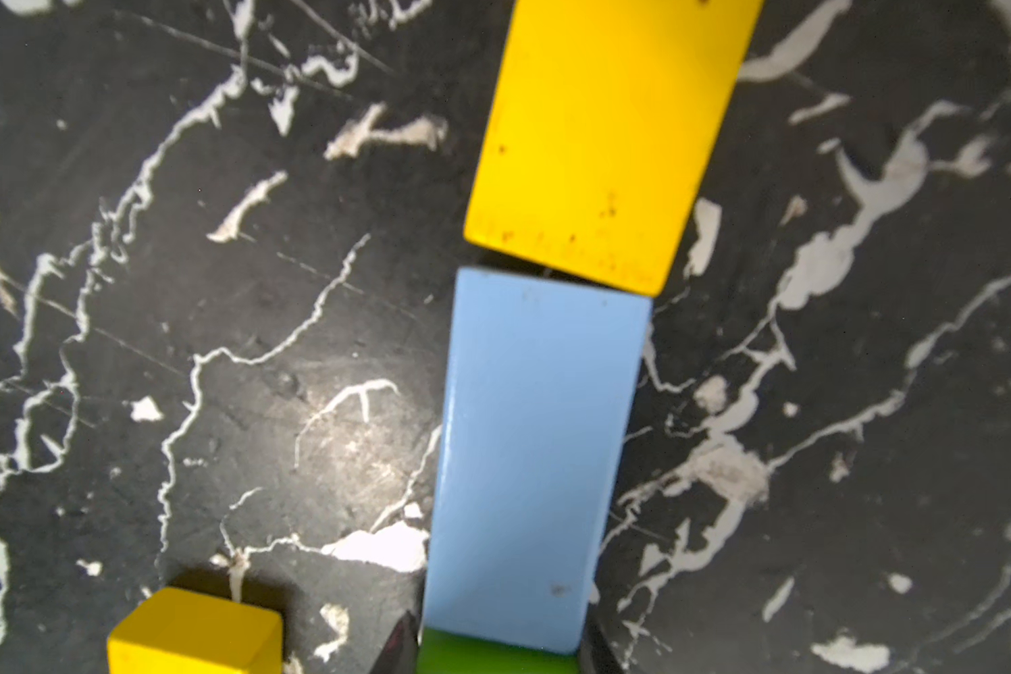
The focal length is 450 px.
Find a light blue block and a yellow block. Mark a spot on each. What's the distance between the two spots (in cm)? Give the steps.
Light blue block: pixel (546, 340), depth ≈ 6.6 cm
Yellow block: pixel (627, 45), depth ≈ 5.7 cm
Gap across the image ≈ 3.5 cm
Depth gap = 6.6 - 5.7 = 0.9 cm
Distance = √(gap across the image² + depth gap²) = √(3.5² + 0.9²) = 3.6 cm
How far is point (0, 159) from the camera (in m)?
0.08
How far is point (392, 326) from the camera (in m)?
0.08
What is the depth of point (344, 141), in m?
0.07
